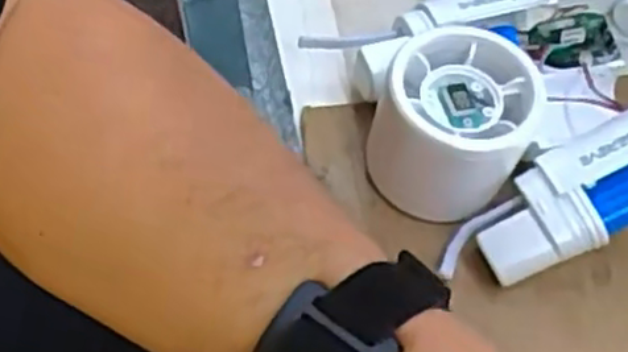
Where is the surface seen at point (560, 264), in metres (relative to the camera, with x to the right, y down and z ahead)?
(0.096, 0.035, 0.363)

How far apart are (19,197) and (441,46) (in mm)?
170

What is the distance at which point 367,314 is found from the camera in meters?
0.260

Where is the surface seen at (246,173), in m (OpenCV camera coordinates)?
(-0.021, -0.001, 0.272)

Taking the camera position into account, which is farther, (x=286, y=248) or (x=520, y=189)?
(x=520, y=189)

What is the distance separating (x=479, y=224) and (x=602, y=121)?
2.37 inches

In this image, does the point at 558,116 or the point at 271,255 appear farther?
the point at 558,116

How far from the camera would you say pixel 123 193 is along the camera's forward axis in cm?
28.0

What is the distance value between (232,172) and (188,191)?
0.015 m

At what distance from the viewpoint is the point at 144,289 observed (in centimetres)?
28.7

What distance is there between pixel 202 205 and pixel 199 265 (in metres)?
0.019

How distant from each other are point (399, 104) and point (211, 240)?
0.098m

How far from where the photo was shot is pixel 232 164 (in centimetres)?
27.3

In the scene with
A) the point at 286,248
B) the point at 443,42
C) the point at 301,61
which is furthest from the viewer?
the point at 301,61

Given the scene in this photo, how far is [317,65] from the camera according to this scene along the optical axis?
405 millimetres

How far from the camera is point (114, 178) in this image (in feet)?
0.914

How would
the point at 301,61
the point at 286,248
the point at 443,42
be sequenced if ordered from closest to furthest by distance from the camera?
1. the point at 286,248
2. the point at 443,42
3. the point at 301,61

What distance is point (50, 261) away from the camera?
0.300m

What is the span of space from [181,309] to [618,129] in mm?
176

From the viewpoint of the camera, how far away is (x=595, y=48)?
0.380 meters

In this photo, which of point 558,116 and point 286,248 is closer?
point 286,248

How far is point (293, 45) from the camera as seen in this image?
0.397m

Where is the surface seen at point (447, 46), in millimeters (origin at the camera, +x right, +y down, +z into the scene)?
(52, -50, 353)
